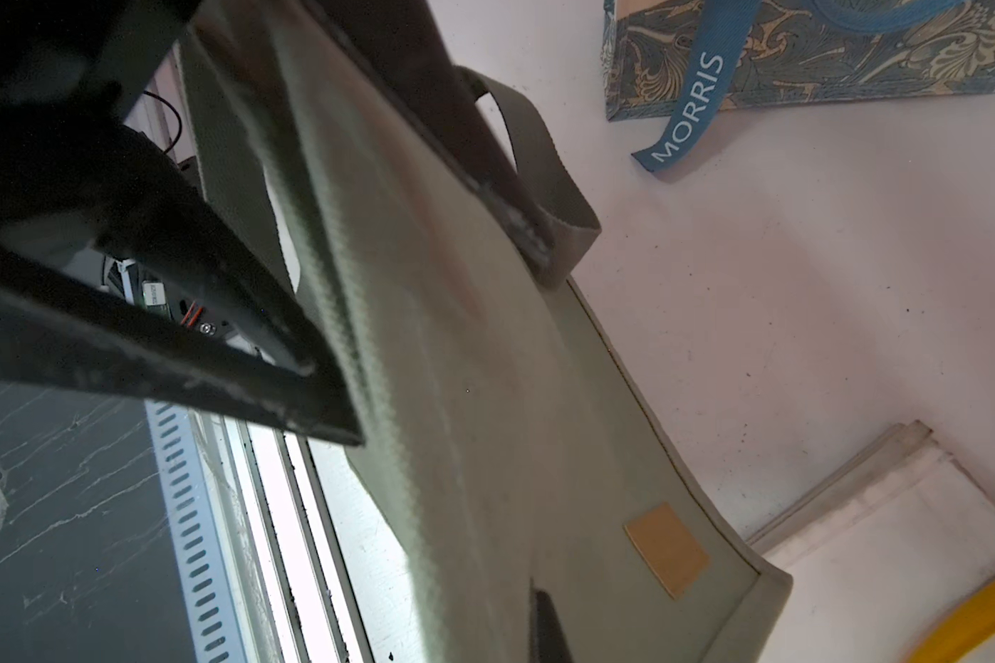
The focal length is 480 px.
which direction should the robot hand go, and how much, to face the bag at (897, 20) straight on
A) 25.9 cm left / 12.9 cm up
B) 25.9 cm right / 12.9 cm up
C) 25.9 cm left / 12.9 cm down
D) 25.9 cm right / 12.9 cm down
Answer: B) 25.9 cm right / 12.9 cm up
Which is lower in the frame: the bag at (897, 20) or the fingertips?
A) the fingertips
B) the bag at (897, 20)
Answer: A) the fingertips
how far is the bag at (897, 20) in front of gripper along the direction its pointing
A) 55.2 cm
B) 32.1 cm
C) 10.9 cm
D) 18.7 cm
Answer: B) 32.1 cm
